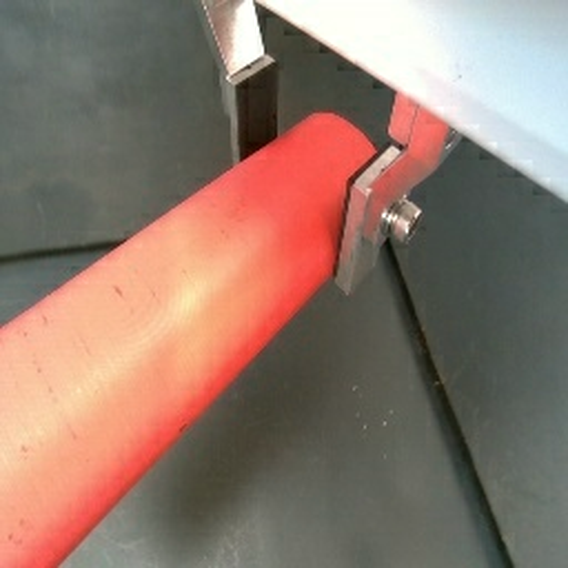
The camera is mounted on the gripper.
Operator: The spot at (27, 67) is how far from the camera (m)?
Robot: 0.230 m
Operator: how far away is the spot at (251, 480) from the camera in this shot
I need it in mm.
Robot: 198 mm
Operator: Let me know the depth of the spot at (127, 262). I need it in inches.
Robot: 4.4 in
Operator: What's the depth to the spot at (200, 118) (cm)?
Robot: 25.4 cm
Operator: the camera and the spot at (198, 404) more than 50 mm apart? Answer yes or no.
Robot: Yes
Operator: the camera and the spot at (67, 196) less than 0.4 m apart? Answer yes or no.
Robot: Yes
